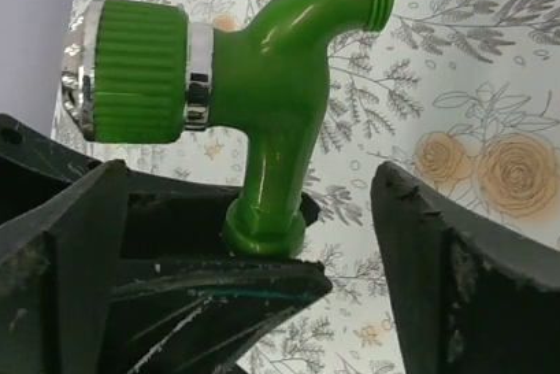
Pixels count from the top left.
<question>Give the depth of the green faucet relative to the camera.</question>
<answer>The camera sees the green faucet at a depth of 12.4 cm.</answer>
<question>Compute the lateral displacement of the green faucet from the center of the fingertips.</question>
<answer>To be in line with the green faucet, the fingertips should slide 2.2 cm left.</answer>
